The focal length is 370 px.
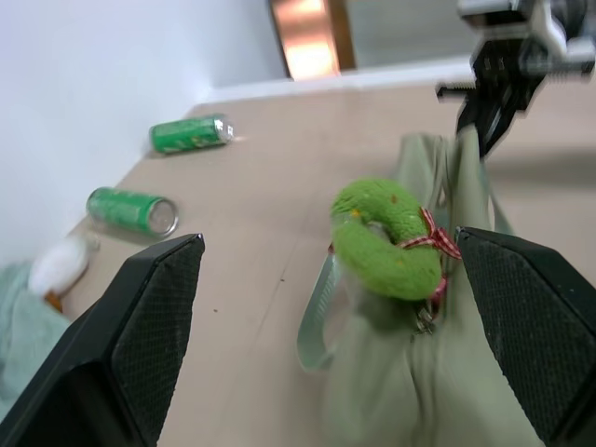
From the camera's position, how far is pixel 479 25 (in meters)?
0.276

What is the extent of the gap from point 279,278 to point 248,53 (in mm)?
835

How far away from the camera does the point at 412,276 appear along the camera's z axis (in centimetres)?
17.7

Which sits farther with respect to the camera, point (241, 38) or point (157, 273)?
point (241, 38)

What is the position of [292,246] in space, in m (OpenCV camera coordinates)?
(-0.006, 0.026, 0.425)

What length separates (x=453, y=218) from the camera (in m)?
0.238

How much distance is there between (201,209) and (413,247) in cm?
39.0

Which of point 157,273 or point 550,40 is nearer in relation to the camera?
point 157,273

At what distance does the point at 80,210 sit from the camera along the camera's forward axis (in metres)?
0.583

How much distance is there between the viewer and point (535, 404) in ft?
0.228

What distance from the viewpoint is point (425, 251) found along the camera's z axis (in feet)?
0.619

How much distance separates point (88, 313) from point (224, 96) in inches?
32.46

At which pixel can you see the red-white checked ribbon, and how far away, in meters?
(435,241), 0.196 meters

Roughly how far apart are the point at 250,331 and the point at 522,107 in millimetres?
305

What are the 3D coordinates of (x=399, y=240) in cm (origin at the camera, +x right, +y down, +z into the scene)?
(5.4, 0.9, 19.7)

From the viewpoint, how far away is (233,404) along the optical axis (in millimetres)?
307

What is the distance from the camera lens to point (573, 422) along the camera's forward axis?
0.064 metres

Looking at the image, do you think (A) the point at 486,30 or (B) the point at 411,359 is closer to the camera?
(B) the point at 411,359
